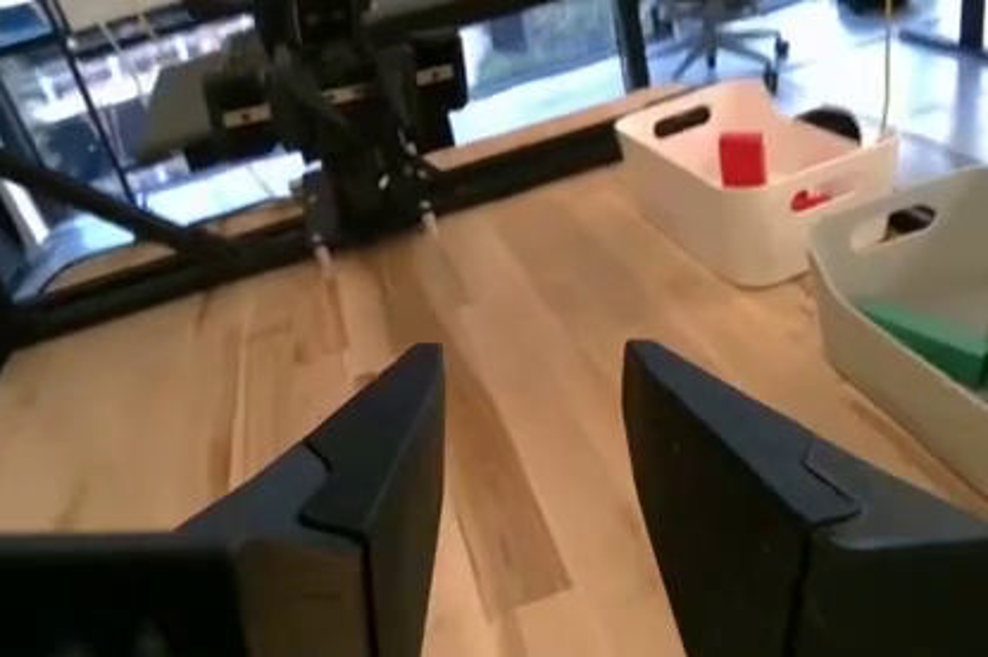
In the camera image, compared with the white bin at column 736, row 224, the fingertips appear lower.
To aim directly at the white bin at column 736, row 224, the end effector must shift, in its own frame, down.
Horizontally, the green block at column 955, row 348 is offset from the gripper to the right.
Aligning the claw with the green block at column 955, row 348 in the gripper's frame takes 0.246 meters right and 0.141 meters down.
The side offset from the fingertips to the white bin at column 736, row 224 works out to 0.167 meters right.
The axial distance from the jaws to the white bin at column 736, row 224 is 0.392 meters.
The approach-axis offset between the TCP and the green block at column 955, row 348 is 0.264 meters.
